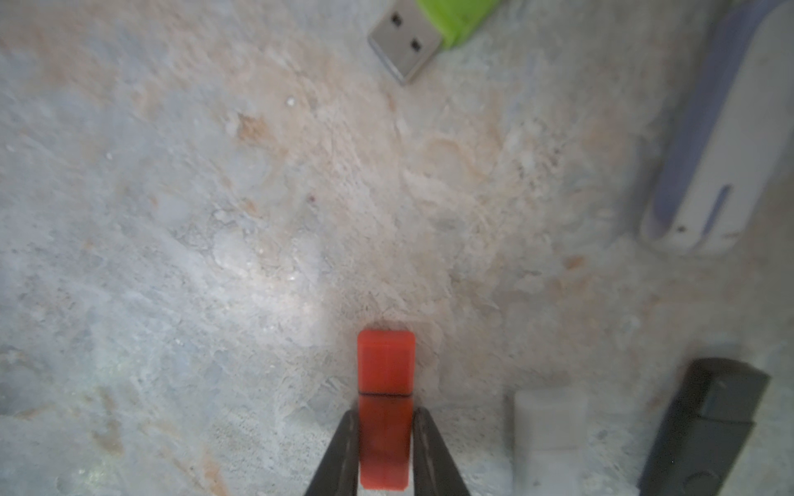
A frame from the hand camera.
If this photo were rotated a quarter turn clockwise, which part would the dark drive at pixel <704, 429> end up in, top or bottom?
=> bottom
In a top-bottom mirrored copy of this photo, which side shows the dark drive at pixel <704, 429>, right or left?
=> right
If the white cap at pixel <550, 432> were knocked directly away from the red cap at pixel <385, 360>, would it slide toward the left or right edge of the picture?
=> right
Hooking the white cap at pixel <550, 432> and towing it rightward across the picture would take it which way, toward the centre or away from the centre?
=> away from the centre
